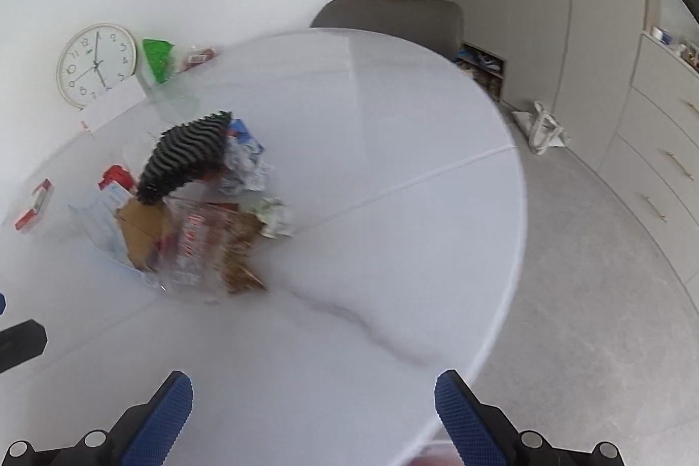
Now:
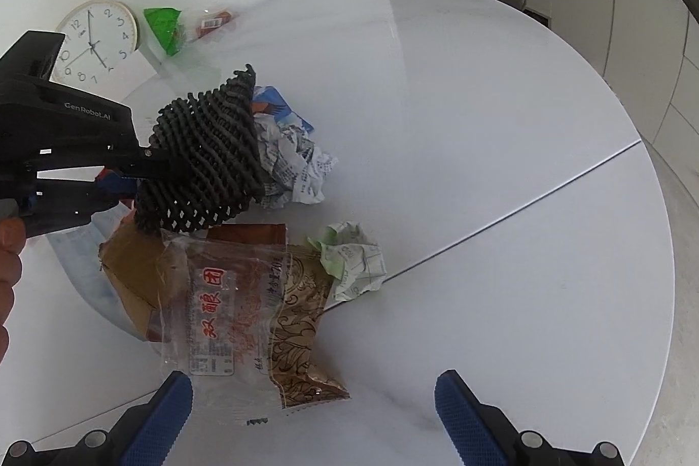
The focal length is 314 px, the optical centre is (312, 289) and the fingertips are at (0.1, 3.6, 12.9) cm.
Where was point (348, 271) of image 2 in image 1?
[272, 221]
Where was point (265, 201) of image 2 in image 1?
[226, 190]
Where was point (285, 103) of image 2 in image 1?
[247, 132]
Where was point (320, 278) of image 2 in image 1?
[257, 226]
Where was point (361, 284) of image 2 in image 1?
[279, 229]
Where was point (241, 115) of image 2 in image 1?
[215, 140]
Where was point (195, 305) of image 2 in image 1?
[181, 236]
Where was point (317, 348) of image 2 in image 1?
[250, 262]
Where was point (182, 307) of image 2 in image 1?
[172, 239]
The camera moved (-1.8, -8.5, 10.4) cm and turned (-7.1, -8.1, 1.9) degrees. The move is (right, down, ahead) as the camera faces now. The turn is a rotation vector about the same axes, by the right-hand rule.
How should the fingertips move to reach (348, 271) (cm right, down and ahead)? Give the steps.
Same point in image 1: (272, 221)
Lens distortion: small
Without the rotation = (272, 221) rotated by (7.1, 8.1, -1.9) degrees = (313, 180)
Shift in y = 180 - 271 = -91 px
Pixels from centre = 180 - 289 = -109 px
Depth = (focal length * move down - pixels from centre * move ahead) / shift = (314 * (-8.5) - (-109) * 10.4) / (-91) = (-2669 - (-1133.6)) / (-91) = -1535.4 / (-91) = 16.9 cm
Right of the camera = (x - centre x) * depth / focal length = (348 - 312) * 16.9 / 314 = 1.9 cm
Down from the camera = (y - centre y) * depth / focal length = (271 - 289) * 16.9 / 314 = -1.0 cm
From the fingertips = (right, down, depth) - fingertips = (1.9, -1.0, 16.9) - (0.1, 3.6, 12.9) = (1.8, -4.6, 4.0) cm
Would the fingertips close on that exact spot? no
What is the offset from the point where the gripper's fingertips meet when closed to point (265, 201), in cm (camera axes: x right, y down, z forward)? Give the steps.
Same point in image 1: (226, 190)
Lens distortion: too large to triangulate
Depth ~ 21.3 cm
Right of the camera ~ -3.3 cm
Down from the camera ~ -6.2 cm
From the fingertips = (right, down, depth) - fingertips = (-3.3, -6.2, 21.3) - (0.1, 3.6, 12.9) = (-3.4, -9.8, 8.4) cm
Would the fingertips close on that exact spot? no
